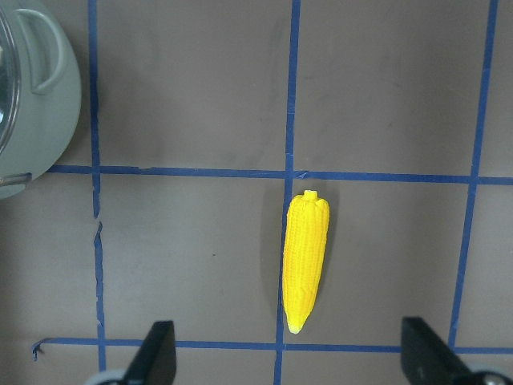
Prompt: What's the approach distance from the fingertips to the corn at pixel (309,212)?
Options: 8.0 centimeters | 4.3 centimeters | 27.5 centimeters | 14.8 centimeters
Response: 27.5 centimeters

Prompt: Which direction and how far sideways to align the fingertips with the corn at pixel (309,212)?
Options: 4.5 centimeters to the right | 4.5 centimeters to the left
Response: 4.5 centimeters to the right

